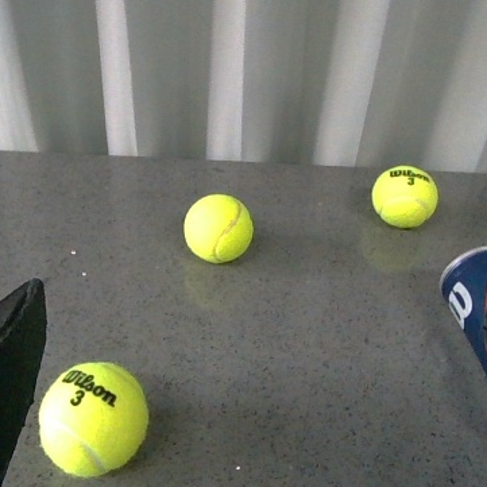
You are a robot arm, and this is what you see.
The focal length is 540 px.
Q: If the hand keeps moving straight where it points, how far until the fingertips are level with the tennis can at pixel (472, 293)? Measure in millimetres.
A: 223 mm forward.
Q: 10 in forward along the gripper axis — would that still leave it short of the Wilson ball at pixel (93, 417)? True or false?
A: False
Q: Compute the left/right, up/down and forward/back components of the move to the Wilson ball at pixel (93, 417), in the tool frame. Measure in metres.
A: Go 0.078 m to the left, 0.203 m down and 0.128 m forward.
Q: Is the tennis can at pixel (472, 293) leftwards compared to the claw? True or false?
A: False
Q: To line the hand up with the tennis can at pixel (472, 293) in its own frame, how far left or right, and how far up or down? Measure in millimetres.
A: The sideways and vertical offset from the gripper's axis to the tennis can at pixel (472, 293) is 181 mm to the right and 191 mm down.
